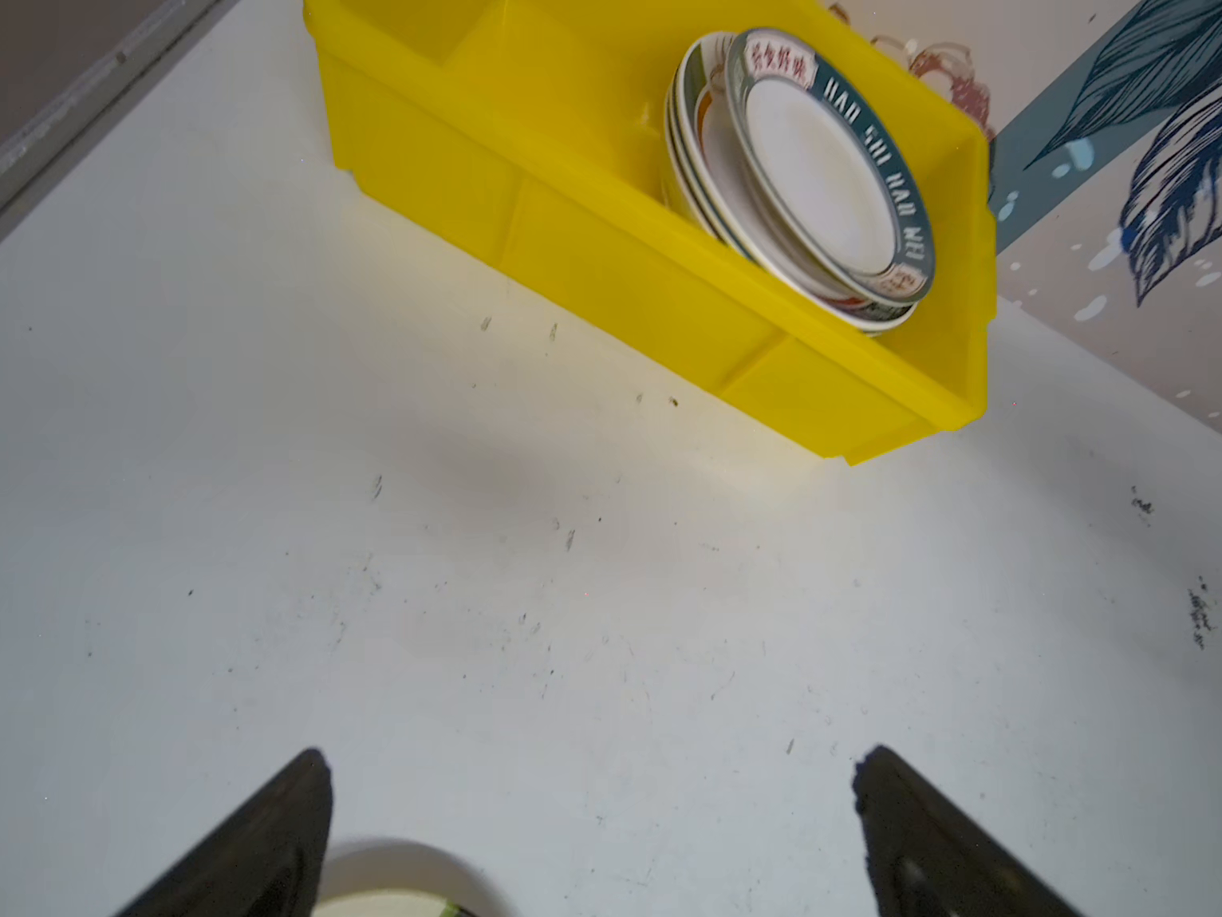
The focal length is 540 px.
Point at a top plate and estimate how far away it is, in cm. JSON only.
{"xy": [821, 151], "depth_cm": 35.7}
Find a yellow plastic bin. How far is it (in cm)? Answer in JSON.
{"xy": [475, 141], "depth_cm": 24.1}
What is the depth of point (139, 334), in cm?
24.3
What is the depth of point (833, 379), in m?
0.29
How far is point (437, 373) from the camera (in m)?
0.29
